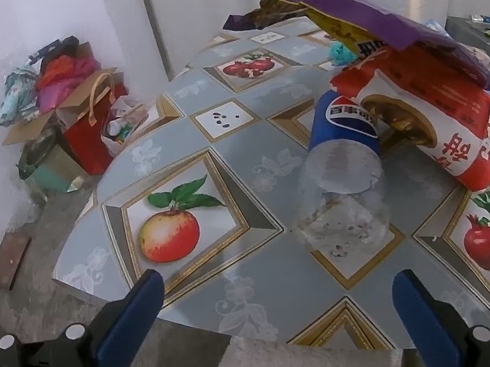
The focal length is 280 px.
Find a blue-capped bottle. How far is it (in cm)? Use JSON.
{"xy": [342, 213], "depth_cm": 17.2}
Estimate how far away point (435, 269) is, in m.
0.19
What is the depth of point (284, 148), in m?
0.29
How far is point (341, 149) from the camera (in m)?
0.19
